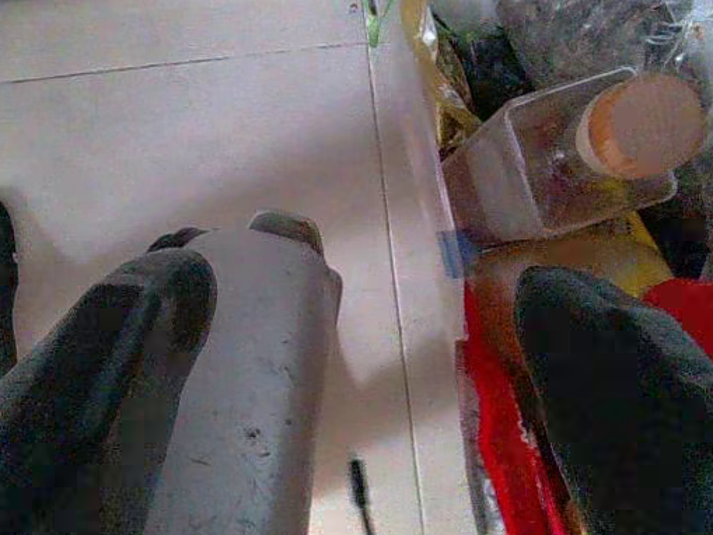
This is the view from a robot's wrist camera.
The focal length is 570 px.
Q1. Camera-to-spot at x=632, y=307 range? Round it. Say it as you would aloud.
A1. eight centimetres

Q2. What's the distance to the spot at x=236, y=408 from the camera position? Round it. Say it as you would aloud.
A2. eleven centimetres

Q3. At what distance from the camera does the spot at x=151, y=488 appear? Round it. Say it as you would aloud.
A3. eight centimetres

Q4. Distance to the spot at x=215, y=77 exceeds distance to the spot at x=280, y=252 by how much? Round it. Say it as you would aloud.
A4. thirty-seven centimetres

